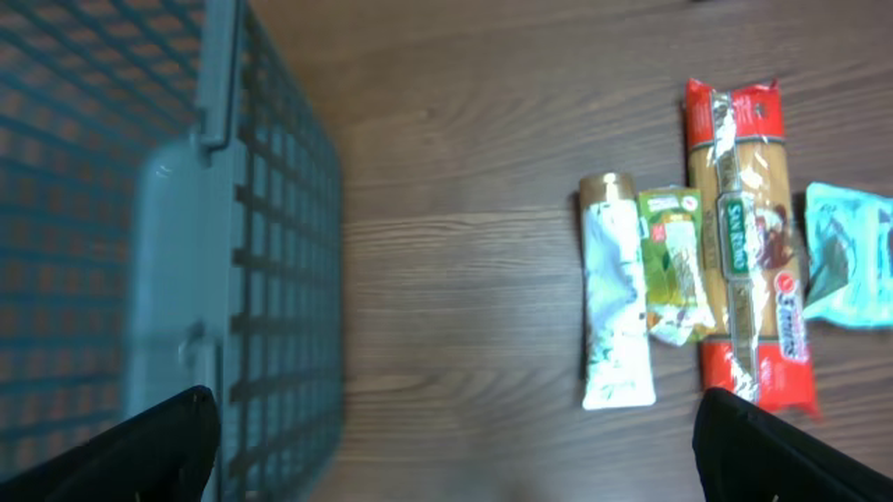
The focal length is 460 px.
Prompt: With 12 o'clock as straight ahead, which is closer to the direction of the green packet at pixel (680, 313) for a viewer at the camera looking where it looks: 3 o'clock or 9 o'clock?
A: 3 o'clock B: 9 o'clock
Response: A

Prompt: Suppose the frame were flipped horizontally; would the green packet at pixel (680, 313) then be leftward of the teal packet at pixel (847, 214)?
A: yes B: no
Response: B

